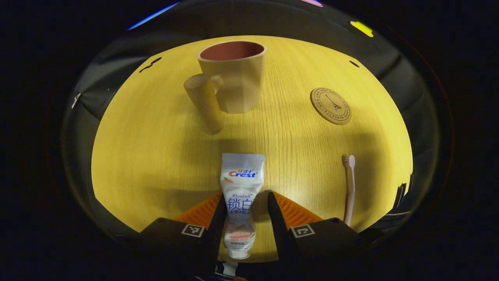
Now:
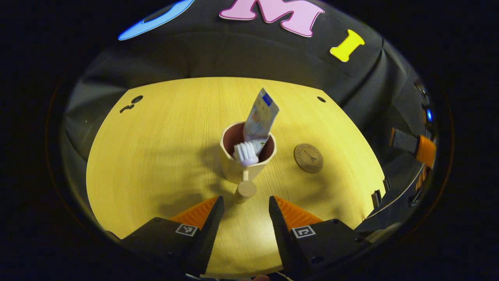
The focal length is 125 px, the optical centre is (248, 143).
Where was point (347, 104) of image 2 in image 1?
[384, 79]
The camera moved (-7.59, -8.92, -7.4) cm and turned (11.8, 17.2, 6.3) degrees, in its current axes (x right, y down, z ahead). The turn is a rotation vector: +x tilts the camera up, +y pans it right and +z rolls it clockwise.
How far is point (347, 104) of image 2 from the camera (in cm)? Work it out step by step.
Match in image 1: (384, 79)
Lens distortion: too large to triangulate
Depth by eye ~ 63.4 cm
